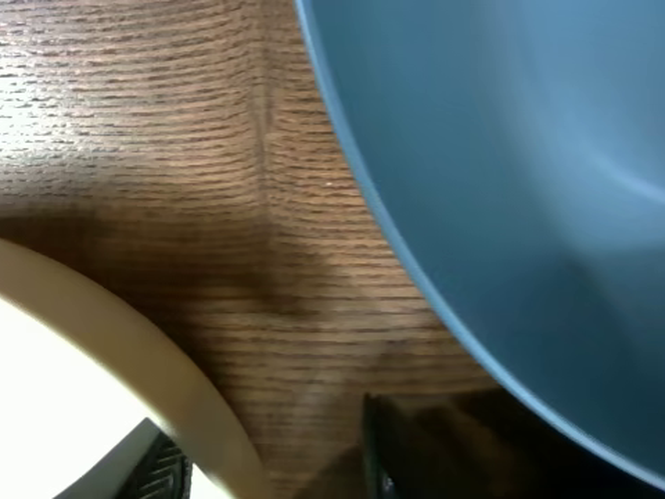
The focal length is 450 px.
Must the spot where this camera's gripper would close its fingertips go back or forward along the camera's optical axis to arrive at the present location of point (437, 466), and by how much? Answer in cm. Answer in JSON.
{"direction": "back", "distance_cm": 3.0}

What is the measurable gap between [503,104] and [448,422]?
0.272ft

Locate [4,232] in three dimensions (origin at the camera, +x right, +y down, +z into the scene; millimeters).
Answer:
(-87, -5, 111)

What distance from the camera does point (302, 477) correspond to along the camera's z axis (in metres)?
0.132

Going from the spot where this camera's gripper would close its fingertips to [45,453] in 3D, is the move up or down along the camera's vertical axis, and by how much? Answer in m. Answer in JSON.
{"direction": "down", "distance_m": 0.025}

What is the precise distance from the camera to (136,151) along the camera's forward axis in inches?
4.15

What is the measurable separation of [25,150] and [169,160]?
0.037m

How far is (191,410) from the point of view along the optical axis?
0.281 feet

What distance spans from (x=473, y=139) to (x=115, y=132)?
82mm

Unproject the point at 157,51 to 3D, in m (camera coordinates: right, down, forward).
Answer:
(-0.040, -0.045, 0.099)

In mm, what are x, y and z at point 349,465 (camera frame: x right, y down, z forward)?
(5, 62, 131)

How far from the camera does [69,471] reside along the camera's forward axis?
0.411ft

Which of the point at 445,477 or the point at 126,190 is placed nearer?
the point at 445,477

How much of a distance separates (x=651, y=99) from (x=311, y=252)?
3.21 inches

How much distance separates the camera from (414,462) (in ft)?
0.216

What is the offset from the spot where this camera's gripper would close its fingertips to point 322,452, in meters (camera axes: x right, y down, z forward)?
(0.006, 0.024, 0.035)

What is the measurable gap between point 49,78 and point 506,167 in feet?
0.352

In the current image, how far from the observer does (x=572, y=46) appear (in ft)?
0.327

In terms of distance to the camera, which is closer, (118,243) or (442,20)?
(442,20)

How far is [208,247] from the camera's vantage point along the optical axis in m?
0.112

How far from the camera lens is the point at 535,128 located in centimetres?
10.4

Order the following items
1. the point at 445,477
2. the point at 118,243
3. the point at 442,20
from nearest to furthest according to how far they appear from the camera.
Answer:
the point at 445,477
the point at 442,20
the point at 118,243

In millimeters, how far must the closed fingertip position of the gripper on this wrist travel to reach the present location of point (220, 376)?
35

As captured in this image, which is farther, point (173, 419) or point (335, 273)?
point (335, 273)

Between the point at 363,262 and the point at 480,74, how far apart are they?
4.9 cm

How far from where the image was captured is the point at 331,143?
0.105 m

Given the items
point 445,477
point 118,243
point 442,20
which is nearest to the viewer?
point 445,477
